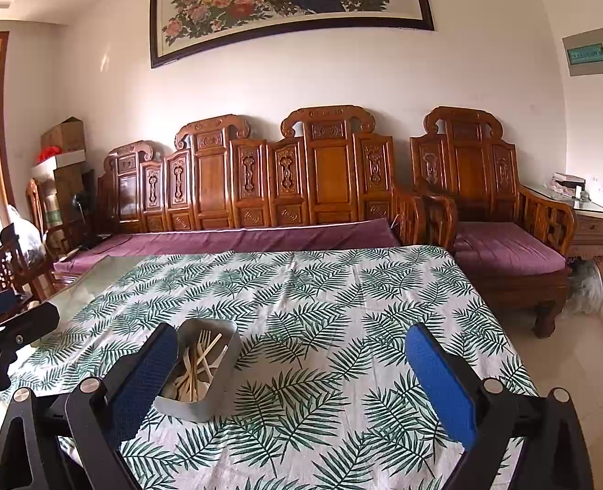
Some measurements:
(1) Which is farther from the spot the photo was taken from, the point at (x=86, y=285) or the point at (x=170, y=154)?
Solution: the point at (x=170, y=154)
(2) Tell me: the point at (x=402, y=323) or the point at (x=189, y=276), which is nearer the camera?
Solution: the point at (x=402, y=323)
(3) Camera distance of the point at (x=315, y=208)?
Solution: 60.8 inches
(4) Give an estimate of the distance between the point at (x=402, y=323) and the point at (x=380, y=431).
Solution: 10.5 inches
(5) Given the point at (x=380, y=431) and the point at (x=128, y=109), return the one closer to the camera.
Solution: the point at (x=380, y=431)
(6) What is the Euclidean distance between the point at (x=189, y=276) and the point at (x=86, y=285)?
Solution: 17.3 inches
